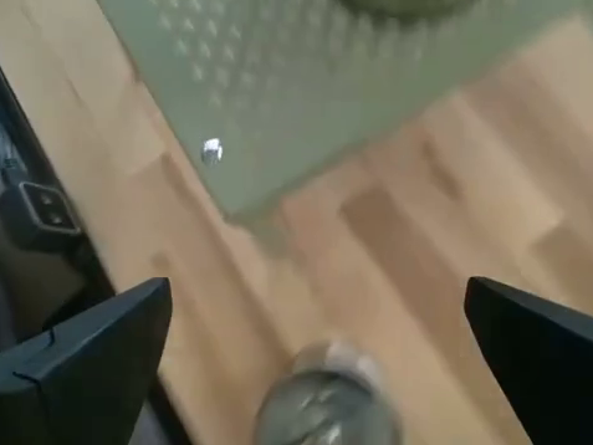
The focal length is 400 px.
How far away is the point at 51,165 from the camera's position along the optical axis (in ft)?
1.163

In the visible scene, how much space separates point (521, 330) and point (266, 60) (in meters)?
0.146

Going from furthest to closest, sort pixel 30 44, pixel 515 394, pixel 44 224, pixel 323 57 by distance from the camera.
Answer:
1. pixel 30 44
2. pixel 44 224
3. pixel 323 57
4. pixel 515 394

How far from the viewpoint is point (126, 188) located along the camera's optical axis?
1.130 ft

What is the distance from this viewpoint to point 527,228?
0.306 meters

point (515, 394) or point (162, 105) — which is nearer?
point (515, 394)

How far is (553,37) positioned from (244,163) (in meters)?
0.305

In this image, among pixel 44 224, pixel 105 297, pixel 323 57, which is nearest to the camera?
pixel 323 57

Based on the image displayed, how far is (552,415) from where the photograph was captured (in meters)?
0.079

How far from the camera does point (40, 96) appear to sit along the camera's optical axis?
1.207 ft

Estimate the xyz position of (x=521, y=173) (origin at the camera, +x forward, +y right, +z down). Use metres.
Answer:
(0.313, 0.173, -0.038)

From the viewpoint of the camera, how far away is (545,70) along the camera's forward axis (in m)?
0.324

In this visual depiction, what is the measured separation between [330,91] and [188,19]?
7.8 cm

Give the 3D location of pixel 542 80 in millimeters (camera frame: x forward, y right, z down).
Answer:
(323, 196, -113)

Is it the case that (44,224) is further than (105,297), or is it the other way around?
(105,297)

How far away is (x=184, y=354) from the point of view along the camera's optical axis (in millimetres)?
310

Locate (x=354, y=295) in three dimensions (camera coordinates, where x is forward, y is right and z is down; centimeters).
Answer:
(30.8, 4.4, 5.5)

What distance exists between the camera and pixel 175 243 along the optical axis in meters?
0.335

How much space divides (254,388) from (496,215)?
0.739ft

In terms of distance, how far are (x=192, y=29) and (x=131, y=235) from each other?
20.2cm

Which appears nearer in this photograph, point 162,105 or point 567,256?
point 162,105

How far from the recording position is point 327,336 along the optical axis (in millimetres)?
303

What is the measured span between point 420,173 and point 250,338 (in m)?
0.186
